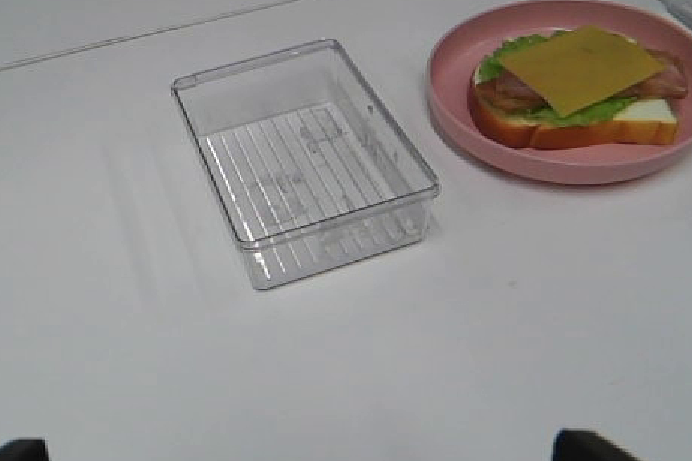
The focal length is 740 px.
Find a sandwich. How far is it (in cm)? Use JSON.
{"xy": [565, 89], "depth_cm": 53.3}
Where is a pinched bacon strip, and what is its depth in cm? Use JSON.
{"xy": [508, 93], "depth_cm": 53.7}
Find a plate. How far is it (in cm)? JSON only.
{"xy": [456, 56], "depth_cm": 60.4}
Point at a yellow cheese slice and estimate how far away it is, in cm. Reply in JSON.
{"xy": [589, 63], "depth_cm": 55.0}
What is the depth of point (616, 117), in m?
0.520
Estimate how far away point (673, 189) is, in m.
0.507
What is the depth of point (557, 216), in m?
0.499
